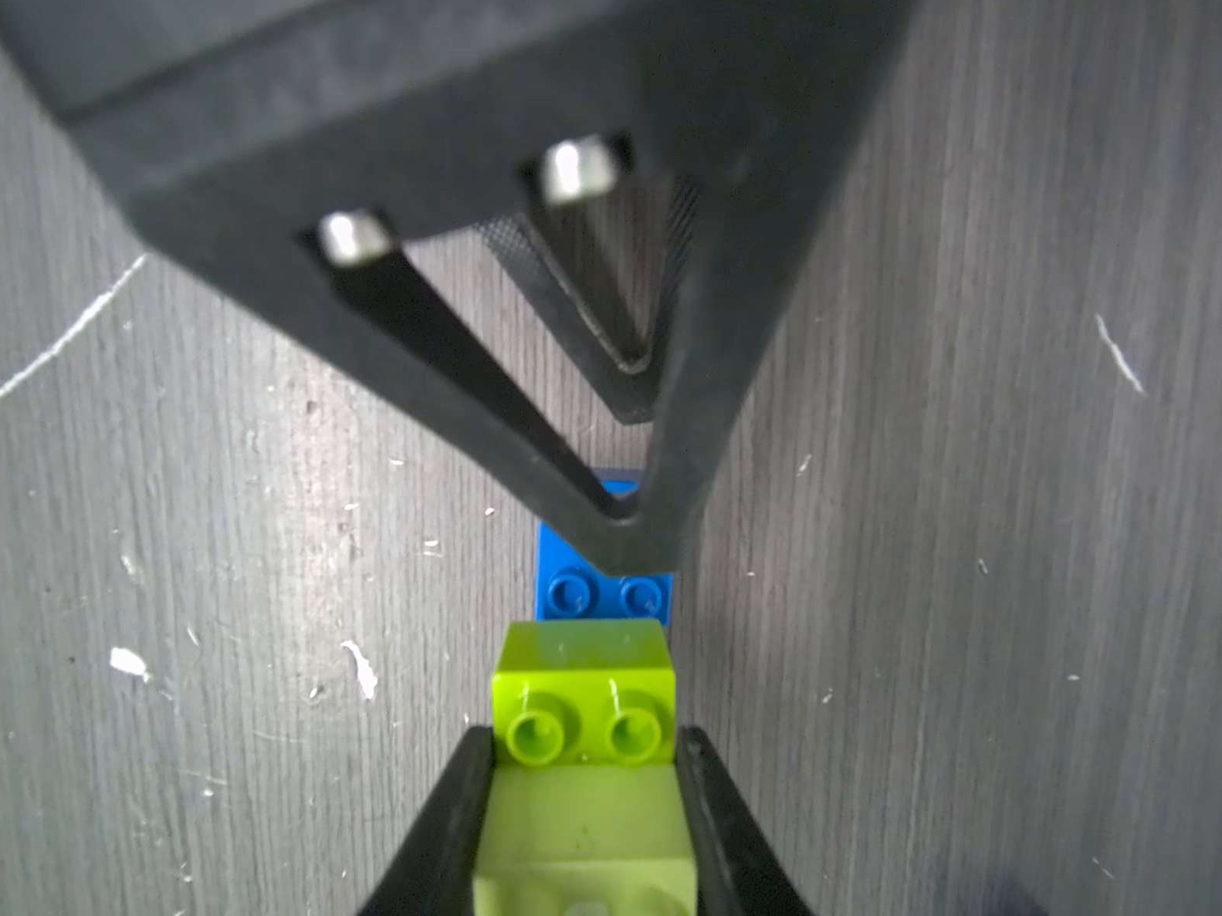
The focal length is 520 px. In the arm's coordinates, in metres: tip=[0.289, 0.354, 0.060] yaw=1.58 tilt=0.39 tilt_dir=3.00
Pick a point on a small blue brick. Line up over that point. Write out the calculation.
Small blue brick: at (576, 593)
Going straight down, the gripper lands at: (605, 752)
Offset right in the picture ≈ -0.005 m
Offset up in the picture ≈ 0.020 m
Picture right, in the arm's axes = (cos(yaw), sin(yaw)) = (cos(1.58), sin(1.58)) = (-0.009, 1.000)
Picture up, in the arm's axes = (-sin(yaw), cos(yaw)) = (-1.000, -0.009)
Move = offset right × picture right + offset up × picture up = -0.005 × (-0.009, 1.000) + 0.020 × (-1.000, -0.009) = (-0.020, -0.005) m
Goal = tip + move = (0.289, 0.354) + (-0.020, -0.005) = (0.269, 0.349) m
Distance to move = √((-0.020)² + (-0.005)²) = 0.021 m
Lined up before the move (within 0.02 m)? 0.021 ≥ 0.02, so no
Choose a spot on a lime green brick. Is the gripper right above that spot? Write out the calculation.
Lime green brick: at (587, 679)
Going straight down, the gripper lands at: (605, 752)
Offset right in the picture ≈ -0.003 m
Offset up in the picture ≈ 0.016 m
Picture right, in the arm's axes = (cos(yaw), sin(yaw)) = (cos(1.58), sin(1.58)) = (-0.009, 1.000)
Picture up, in the arm's axes = (-sin(yaw), cos(yaw)) = (-1.000, -0.009)
Move = offset right × picture right + offset up × picture up = -0.003 × (-0.009, 1.000) + 0.016 × (-1.000, -0.009) = (-0.016, -0.003) m
Goal = tip + move = (0.289, 0.354) + (-0.016, -0.003) = (0.273, 0.351) m
Distance to move = √((-0.016)² + (-0.003)²) = 0.016 m
Lined up (within 0.02 m)? 0.016 < 0.02, so yes
